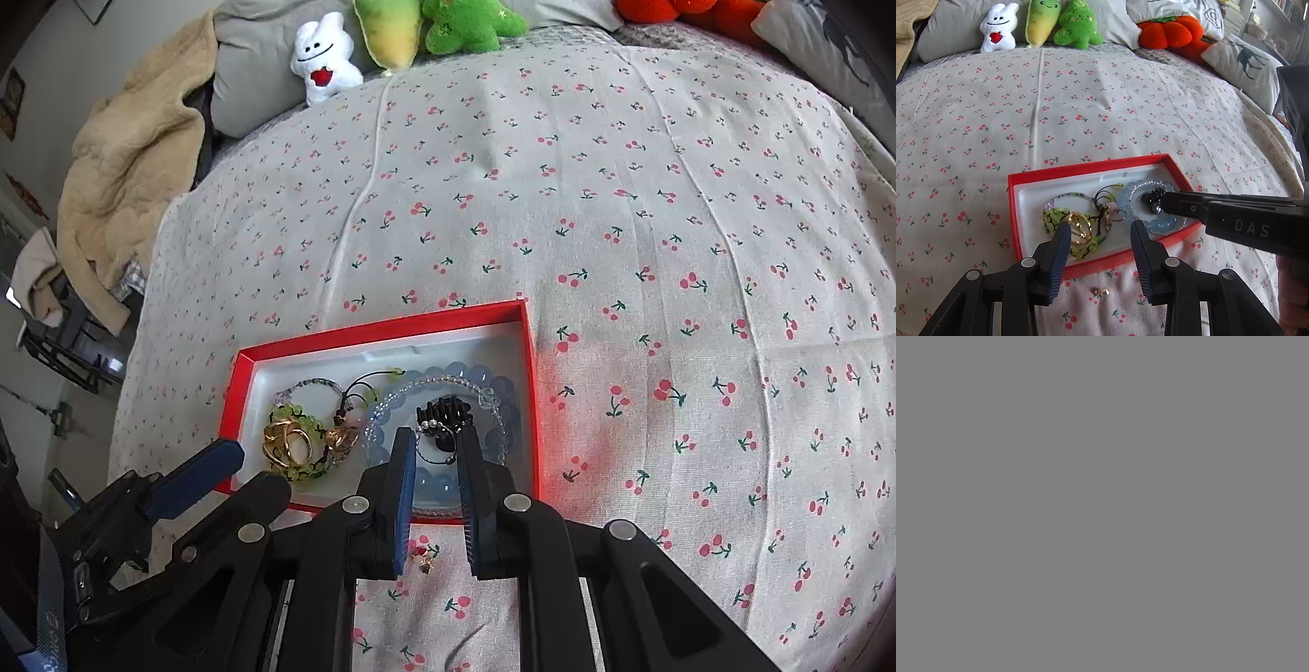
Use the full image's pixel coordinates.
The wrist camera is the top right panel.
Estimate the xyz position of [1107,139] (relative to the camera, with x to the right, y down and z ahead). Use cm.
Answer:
(0.6, -5.2, 28.4)

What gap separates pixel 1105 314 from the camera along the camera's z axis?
0.144 m

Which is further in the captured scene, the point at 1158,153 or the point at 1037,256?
the point at 1158,153

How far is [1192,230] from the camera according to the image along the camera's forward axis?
17.8 centimetres

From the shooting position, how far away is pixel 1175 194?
0.475ft

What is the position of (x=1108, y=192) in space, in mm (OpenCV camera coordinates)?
(6, 19, 191)

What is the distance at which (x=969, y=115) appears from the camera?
263 millimetres

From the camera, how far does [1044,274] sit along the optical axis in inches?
2.75

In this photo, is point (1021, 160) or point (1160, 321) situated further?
point (1021, 160)

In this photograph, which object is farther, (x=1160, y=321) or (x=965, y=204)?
(x=965, y=204)

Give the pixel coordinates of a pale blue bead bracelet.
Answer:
[1162, 223]

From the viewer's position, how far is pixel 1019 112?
0.286 meters

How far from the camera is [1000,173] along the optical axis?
0.211 m

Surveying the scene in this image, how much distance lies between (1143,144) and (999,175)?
21.7 centimetres

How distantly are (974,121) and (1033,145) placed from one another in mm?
128

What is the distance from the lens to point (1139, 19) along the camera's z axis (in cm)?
65.9

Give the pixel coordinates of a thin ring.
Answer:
[1117, 214]

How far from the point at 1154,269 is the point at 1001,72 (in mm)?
433

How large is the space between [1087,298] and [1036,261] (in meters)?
0.111

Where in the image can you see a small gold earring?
[1099,291]

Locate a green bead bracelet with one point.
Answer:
(1053, 216)
